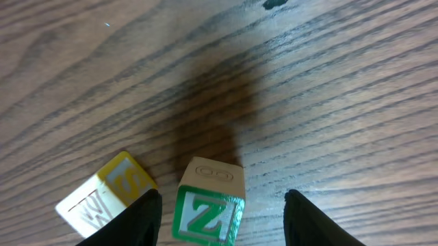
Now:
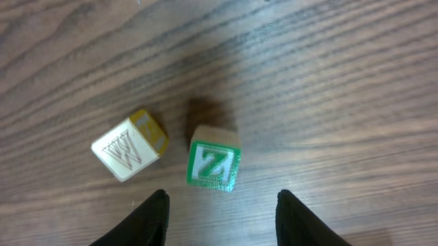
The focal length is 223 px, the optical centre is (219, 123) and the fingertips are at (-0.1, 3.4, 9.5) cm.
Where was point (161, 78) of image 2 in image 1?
[142, 113]
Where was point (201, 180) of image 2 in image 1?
[192, 235]
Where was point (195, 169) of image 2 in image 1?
[183, 223]
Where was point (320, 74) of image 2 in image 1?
[346, 98]
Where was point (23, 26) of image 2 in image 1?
out of view
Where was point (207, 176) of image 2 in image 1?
[200, 231]
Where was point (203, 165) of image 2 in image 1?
[194, 217]
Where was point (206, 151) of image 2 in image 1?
[197, 200]
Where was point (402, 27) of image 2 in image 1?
out of view
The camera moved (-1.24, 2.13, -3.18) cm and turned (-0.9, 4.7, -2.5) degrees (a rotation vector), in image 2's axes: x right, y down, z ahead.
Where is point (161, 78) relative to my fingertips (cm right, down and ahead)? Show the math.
Match in image 1: (142, 113)
Lens distortion: small
Without the rotation = (142, 113) rotated by (0.9, -4.7, 2.5) degrees = (121, 105)
Shift in x = 121 − 161 = -40 px
Pixels from centre = 121 − 219 = -98 px
Depth = (focal length × move right − pixels from centre × move ahead) / shift = (223 × (-1.24) − (-98) × (-3.18)) / (-40) = (-276.52 − 311.64) / (-40) = -588.16 / (-40) = 14.7 cm
Right of the camera = (x − centre x) × depth / focal length = (161 − 219) × 14.7 / 223 = -3.8 cm
Down from the camera = (y − centre y) × depth / focal length = (78 − 123) × 14.7 / 223 = -3.0 cm
From the fingertips = (right, down, depth) − fingertips = (-3.8, -3.0, 14.7) − (-0.1, 3.4, 9.5) = (-3.7, -6.4, 5.2) cm
If I closed now, would that point be between the fingertips? no
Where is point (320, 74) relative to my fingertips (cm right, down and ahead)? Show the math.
Match in image 1: (346, 98)
Lens distortion: small
Without the rotation = (346, 98) rotated by (0.9, -4.7, 2.5) degrees = (324, 101)
Shift in y = 101 − 74 = 27 px
Pixels from centre = 101 − 123 = -22 px
Depth = (focal length × move down − pixels from centre × move ahead) / shift = (223 × 2.13 − (-22) × (-3.18)) / 27 = (474.99 − 69.96) / 27 = 405.03 / 27 = 15.0 cm
Right of the camera = (x − centre x) × depth / focal length = (320 − 219) × 15.0 / 223 = 6.8 cm
Down from the camera = (y − centre y) × depth / focal length = (74 − 123) × 15.0 / 223 = -3.3 cm
From the fingertips = (right, down, depth) − fingertips = (6.8, -3.3, 15.0) − (-0.1, 3.4, 9.5) = (6.9, -6.7, 5.5) cm
If I closed now, would that point be between the fingertips? no
